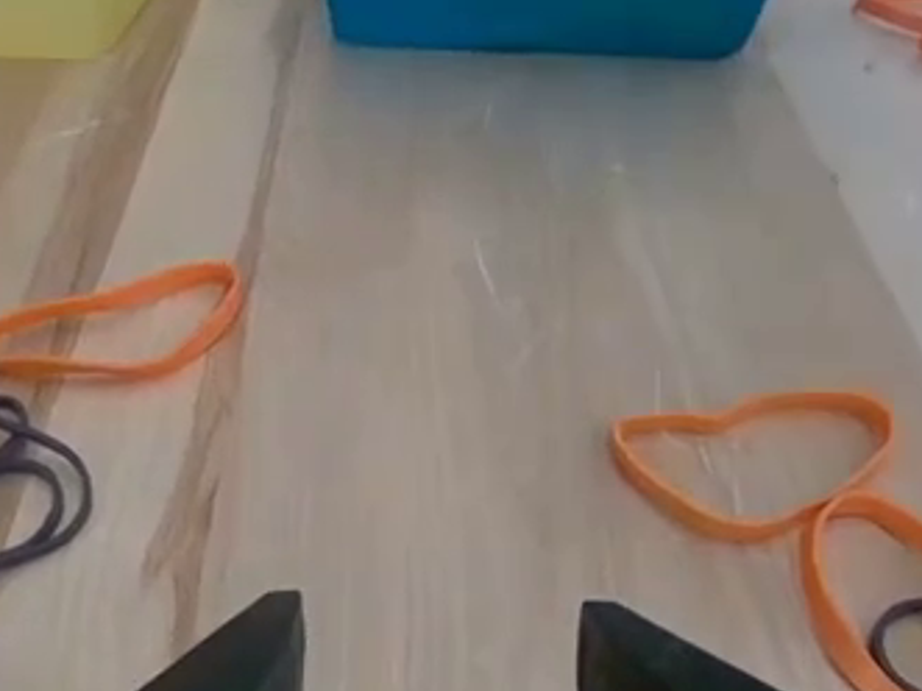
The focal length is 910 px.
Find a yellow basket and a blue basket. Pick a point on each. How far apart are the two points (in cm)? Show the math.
Yellow basket: pixel (65, 23), depth ≈ 35.5 cm
Blue basket: pixel (642, 12), depth ≈ 34.2 cm
Gap in the image plane ≈ 22.4 cm
Depth gap = 35.5 − 34.2 = 1.3 cm
Total distance = √(gap in the image plane² + depth gap²) = √(22.4² + 1.3²) = 22.4 cm
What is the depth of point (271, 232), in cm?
28.7
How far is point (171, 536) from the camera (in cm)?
21.1
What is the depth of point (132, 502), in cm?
21.8
